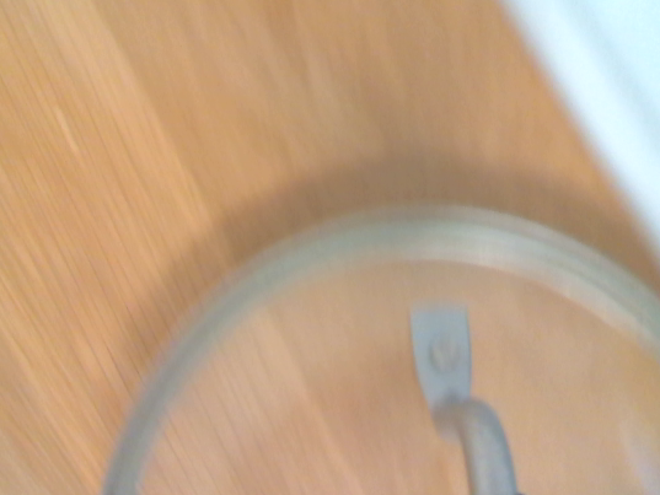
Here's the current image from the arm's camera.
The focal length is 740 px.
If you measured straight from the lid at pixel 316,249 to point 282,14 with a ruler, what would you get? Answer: approx. 7.1 centimeters
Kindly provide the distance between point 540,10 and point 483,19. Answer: approx. 1.7 centimeters
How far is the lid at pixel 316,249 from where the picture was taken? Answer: approx. 21.4 centimeters
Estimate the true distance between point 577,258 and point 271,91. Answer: approx. 10.1 centimeters
